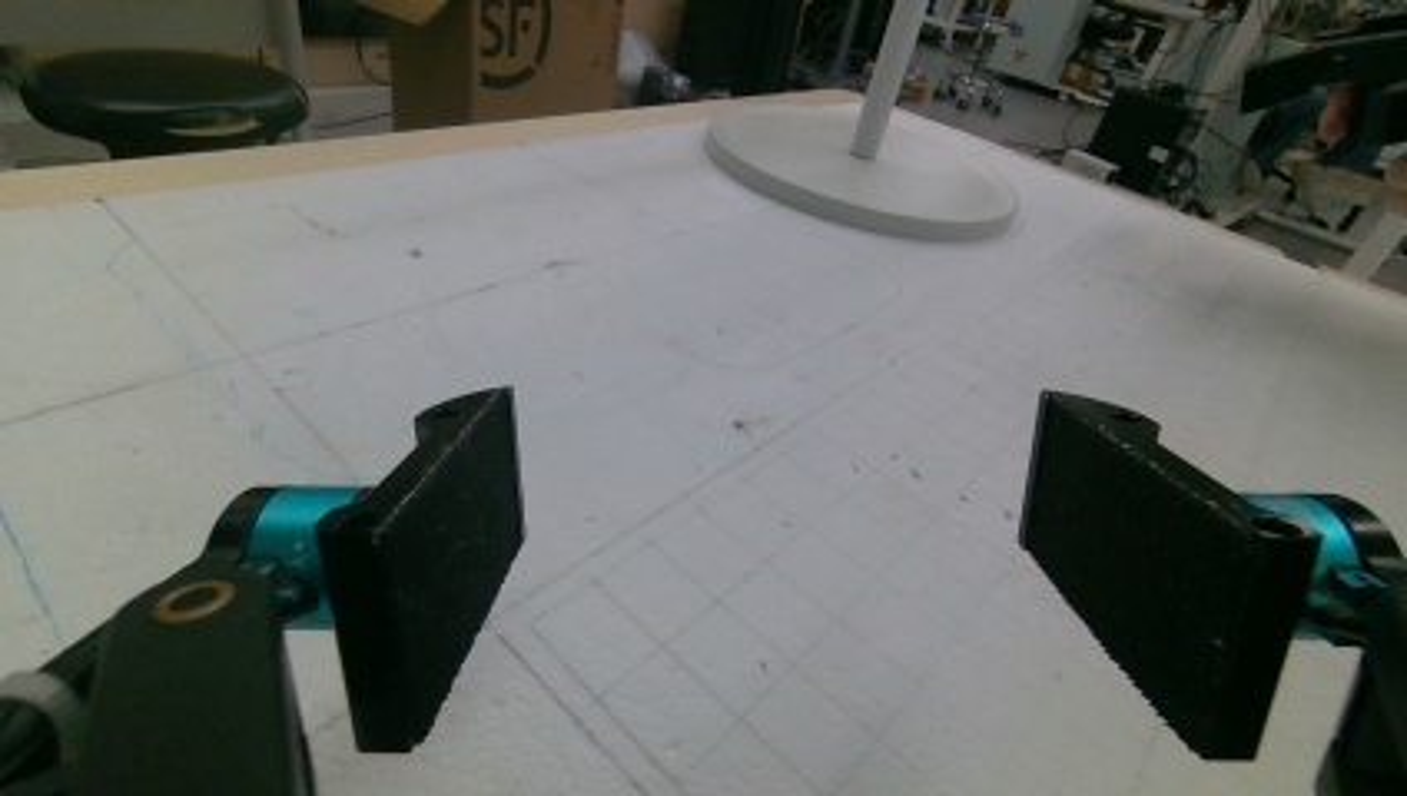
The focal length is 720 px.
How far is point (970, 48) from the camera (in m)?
4.04
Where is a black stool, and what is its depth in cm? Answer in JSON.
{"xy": [144, 101], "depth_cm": 88.7}
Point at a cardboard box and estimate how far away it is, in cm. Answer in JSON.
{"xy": [496, 58], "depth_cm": 163.9}
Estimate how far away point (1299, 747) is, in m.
0.17
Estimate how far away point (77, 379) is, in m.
0.20
